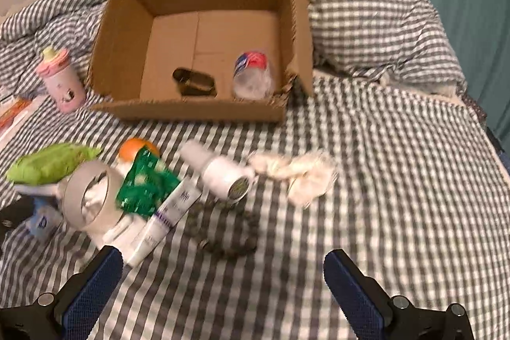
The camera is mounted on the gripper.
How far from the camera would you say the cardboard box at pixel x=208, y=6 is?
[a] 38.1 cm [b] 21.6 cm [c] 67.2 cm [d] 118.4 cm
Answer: [a] 38.1 cm
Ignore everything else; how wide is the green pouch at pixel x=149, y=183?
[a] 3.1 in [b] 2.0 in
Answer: [b] 2.0 in
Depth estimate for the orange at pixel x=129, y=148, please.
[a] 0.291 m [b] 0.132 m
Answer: [a] 0.291 m
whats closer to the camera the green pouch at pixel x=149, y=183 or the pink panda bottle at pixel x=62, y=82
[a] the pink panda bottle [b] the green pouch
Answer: [b] the green pouch
